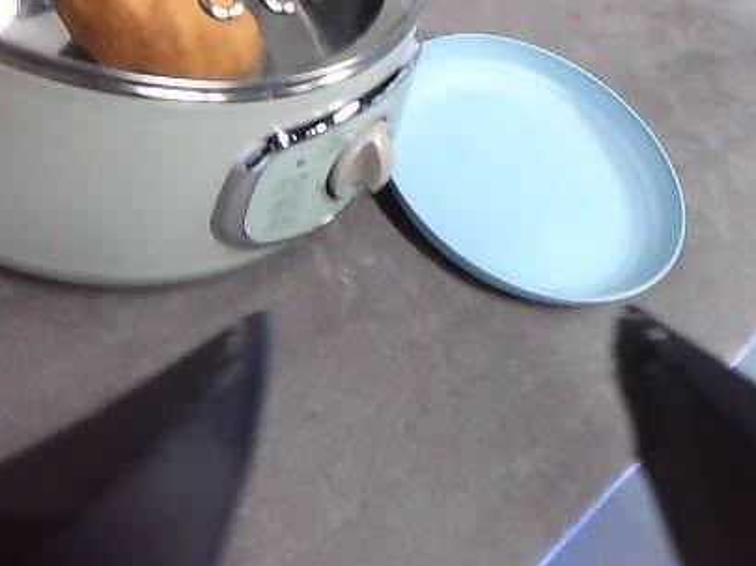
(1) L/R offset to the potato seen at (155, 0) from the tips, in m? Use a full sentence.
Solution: In the left-right direction, the potato seen at (155, 0) is displaced from the claw by 0.122 m left.
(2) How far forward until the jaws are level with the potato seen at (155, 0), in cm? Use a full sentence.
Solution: In the gripper's forward direction, the gap from the tips to the potato seen at (155, 0) measures 24.4 cm.
